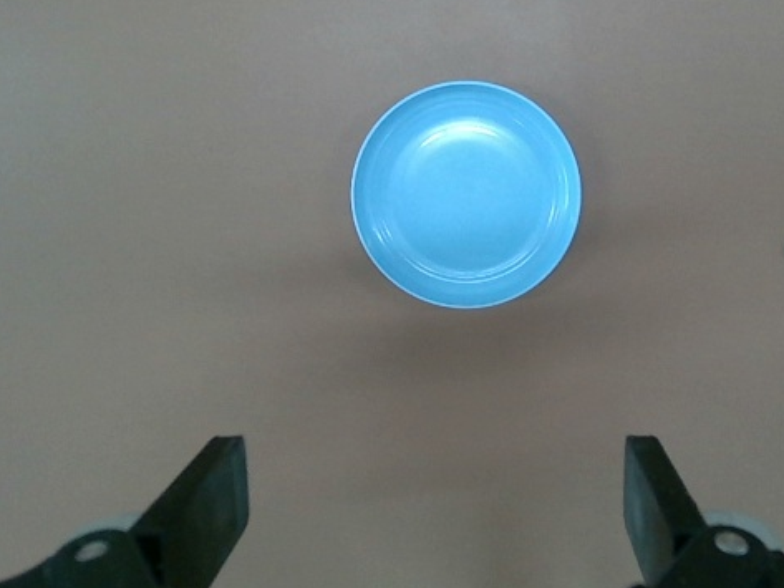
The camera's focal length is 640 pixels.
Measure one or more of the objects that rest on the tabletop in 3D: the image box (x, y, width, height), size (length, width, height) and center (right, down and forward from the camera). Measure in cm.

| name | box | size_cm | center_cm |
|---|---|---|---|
| blue plate | [351, 81, 231, 227] | [19.2, 19.1, 2.1] | [6.5, -8.6, 55.4] |

